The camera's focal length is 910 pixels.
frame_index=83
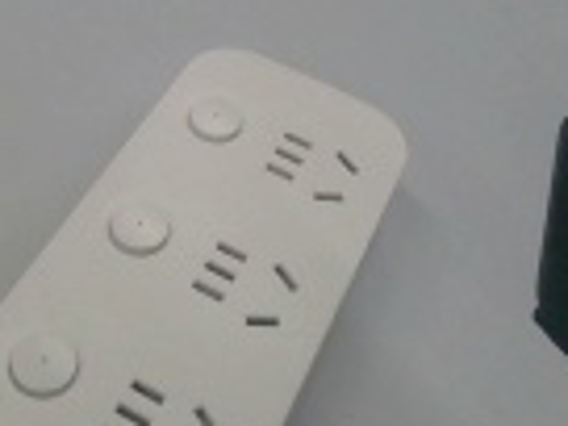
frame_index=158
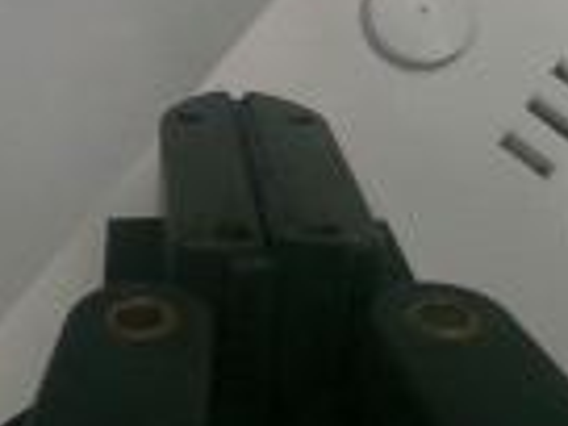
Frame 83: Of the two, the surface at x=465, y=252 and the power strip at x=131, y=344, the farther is the surface at x=465, y=252.
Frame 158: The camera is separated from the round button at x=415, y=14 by 12.6 centimeters.
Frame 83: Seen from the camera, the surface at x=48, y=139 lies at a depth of 27.5 centimeters.
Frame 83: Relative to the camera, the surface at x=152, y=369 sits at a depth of 20.3 centimeters.
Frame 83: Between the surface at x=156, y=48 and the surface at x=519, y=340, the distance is 14.7 centimeters.
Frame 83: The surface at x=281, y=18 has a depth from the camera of 33.4 centimeters.
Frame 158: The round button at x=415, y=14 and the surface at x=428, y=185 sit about 2.3 centimeters from each other.
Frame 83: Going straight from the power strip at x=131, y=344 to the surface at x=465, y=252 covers 12.1 centimeters.
